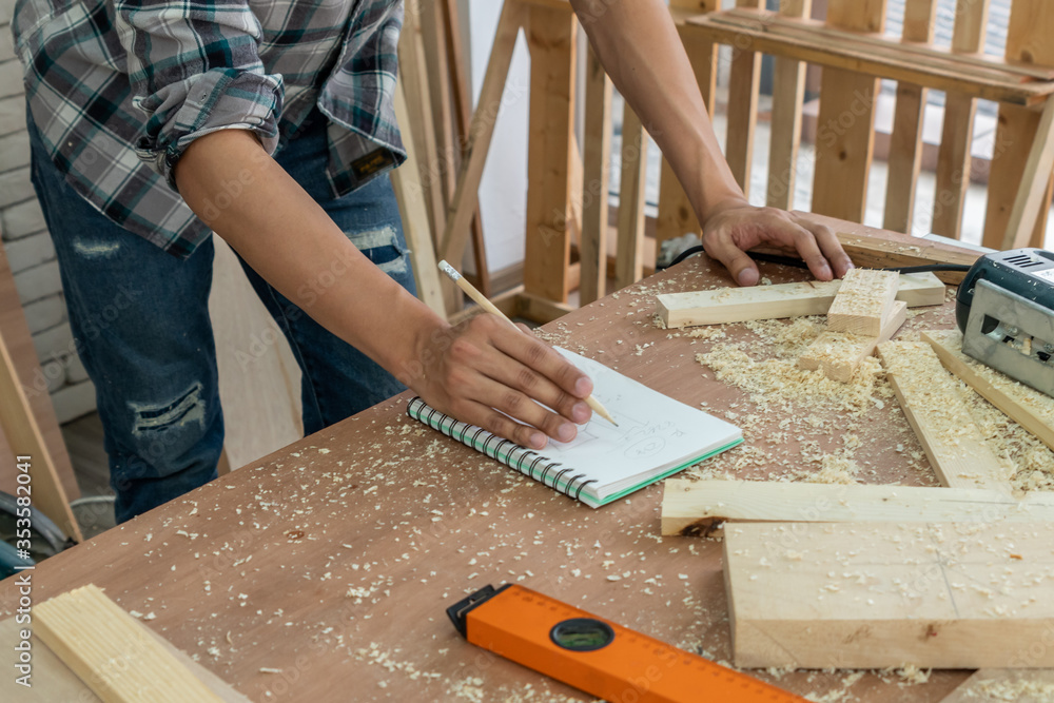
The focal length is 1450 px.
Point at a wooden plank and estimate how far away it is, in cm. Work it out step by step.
Pixel: (778, 300)
Endpoints: (658, 311), (942, 288)
Span in the image = sqrt((942 - 658)**2 + (311 - 288)**2) = 285 px
Real span ~ 22.3 cm
Distance from the camera = focal length * real span / span in the image = 1450 * 22.3 / 285 = 113.5 cm
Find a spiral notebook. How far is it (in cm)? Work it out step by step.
Pixel: (600, 442)
Endpoints: (407, 413), (742, 438)
Span in the image = sqrt((742 - 407)**2 + (438 - 413)**2) = 336 px
Real span ~ 22.4 cm
Distance from the camera = focal length * real span / span in the image = 1450 * 22.4 / 336 = 96.7 cm
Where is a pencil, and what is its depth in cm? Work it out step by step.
Pixel: (501, 314)
Endpoints: (440, 261), (617, 426)
Span in the image = sqrt((617 - 440)**2 + (426 - 261)**2) = 242 px
Real span ~ 17.2 cm
Distance from the camera = focal length * real span / span in the image = 1450 * 17.2 / 242 = 103.1 cm
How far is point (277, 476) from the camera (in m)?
0.964
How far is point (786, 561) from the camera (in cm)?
82.9
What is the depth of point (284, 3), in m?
1.087
